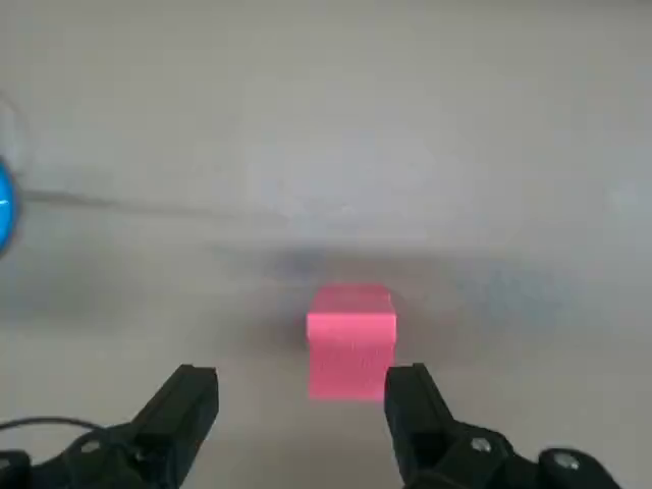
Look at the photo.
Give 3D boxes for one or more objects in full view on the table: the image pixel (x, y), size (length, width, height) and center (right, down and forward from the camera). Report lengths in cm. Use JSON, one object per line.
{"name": "pink block", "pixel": [351, 328], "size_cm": [6.1, 6.0, 12.1], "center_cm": [2.1, 7.0, 32.2]}

